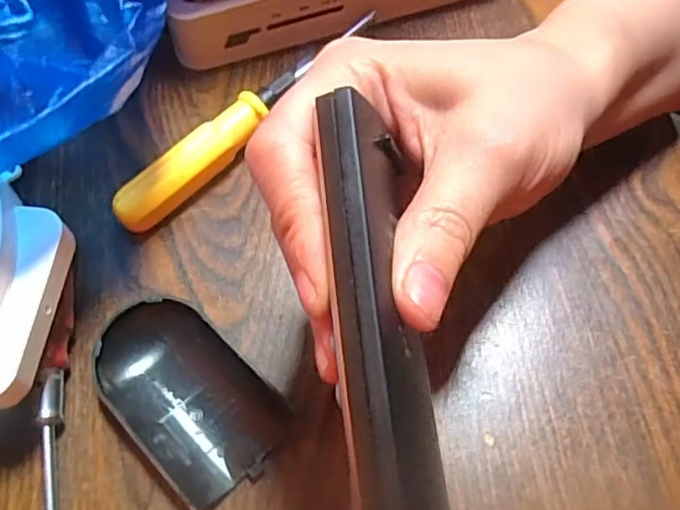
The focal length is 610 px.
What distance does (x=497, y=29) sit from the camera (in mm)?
319

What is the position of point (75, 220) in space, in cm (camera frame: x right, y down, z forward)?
(-12.1, -1.6, 27.1)

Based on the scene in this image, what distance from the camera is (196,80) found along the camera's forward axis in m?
0.31

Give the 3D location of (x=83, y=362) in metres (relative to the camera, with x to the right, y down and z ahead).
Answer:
(-0.107, 0.045, 0.243)

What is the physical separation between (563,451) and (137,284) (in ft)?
0.60

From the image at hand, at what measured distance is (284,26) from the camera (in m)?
0.30

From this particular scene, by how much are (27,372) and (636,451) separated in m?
0.22

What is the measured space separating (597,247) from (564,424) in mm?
79

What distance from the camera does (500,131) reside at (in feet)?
0.50

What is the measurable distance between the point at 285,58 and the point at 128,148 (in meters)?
0.09

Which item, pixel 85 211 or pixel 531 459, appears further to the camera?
pixel 85 211

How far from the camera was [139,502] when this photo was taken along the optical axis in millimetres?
218

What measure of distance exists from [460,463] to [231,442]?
0.09 m

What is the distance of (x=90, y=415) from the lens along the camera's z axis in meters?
0.23

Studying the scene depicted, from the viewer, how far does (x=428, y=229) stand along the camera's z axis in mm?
141

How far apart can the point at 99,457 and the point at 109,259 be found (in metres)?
0.09

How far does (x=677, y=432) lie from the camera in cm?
23.0

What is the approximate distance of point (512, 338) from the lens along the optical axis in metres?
0.25

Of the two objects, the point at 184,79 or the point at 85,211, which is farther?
the point at 184,79

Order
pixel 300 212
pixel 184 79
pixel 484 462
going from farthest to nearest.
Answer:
pixel 184 79 → pixel 484 462 → pixel 300 212

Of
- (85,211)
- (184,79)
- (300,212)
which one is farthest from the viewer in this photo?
(184,79)

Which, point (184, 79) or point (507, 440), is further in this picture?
point (184, 79)

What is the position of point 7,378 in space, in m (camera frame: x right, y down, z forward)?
(-0.113, 0.042, 0.196)
